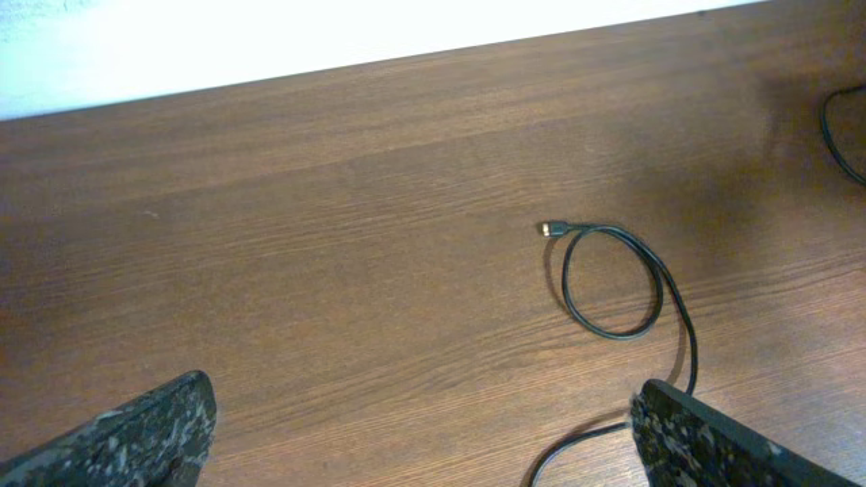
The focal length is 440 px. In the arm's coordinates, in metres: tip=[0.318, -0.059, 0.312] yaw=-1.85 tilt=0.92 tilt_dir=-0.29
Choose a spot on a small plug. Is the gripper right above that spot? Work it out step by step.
Small plug: pixel (555, 229)
Going straight down, the gripper lands at: (422, 449)
Gap right in the picture ~ 0.140 m
Gap up in the picture ~ 0.222 m
Picture right, in the arm's axes = (cos(yaw), sin(yaw)) = (cos(-1.85), sin(-1.85)) = (-0.276, -0.961)
Picture up, in the arm's axes = (-sin(yaw), cos(yaw)) = (0.961, -0.276)
Move = gap right * picture right + gap up * picture up = 0.140 * (-0.276, -0.961) + 0.222 * (0.961, -0.276) = (0.175, -0.196) m
Goal = tip + move = (0.318, -0.059) + (0.175, -0.196) = (0.493, -0.255) m
Distance to move = sqrt(0.175**2 + (-0.196)**2) = 0.263 m
Lined up (within 0.02 m)? 0.263 >= 0.02, so no
